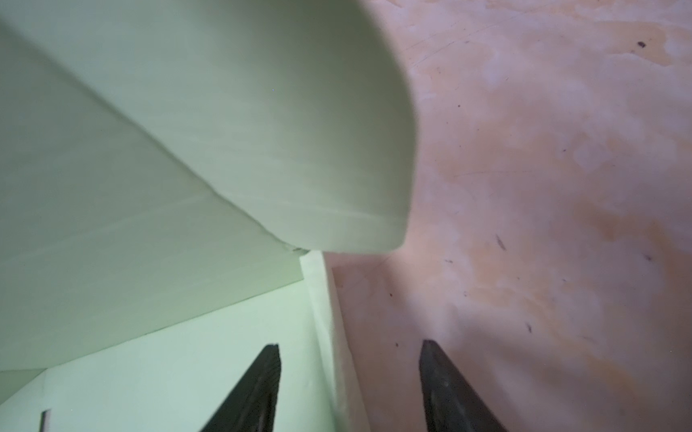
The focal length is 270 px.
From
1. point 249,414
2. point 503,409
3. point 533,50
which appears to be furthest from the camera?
point 533,50

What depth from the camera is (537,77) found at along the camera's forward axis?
0.150 m

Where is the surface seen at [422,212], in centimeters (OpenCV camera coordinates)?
(3.8, -0.2, 13.5)

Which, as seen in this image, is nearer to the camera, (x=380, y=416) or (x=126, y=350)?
(x=380, y=416)

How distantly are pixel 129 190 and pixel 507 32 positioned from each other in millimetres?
206

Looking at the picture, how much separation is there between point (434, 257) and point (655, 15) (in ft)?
0.617

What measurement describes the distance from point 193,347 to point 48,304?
6.2 centimetres

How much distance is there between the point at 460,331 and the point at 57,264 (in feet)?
0.437

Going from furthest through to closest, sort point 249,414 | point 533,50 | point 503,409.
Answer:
point 533,50 > point 503,409 > point 249,414

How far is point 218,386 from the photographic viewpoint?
124 mm

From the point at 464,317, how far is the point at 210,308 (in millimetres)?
115

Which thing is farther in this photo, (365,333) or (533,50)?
(533,50)

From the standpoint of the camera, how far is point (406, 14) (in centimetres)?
18.0

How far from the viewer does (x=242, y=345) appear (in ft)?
0.421

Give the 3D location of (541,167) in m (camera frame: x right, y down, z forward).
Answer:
(0.097, -0.023, 0.134)

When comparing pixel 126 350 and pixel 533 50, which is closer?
pixel 126 350

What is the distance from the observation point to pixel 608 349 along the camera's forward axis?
0.107 m

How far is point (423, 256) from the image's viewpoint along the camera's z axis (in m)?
0.129

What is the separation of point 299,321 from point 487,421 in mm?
84

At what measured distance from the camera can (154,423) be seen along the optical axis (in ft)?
0.405

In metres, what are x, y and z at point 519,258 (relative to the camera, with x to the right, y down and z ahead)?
(0.078, 0.018, 0.122)

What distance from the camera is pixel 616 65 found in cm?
14.5

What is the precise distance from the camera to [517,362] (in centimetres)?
11.0
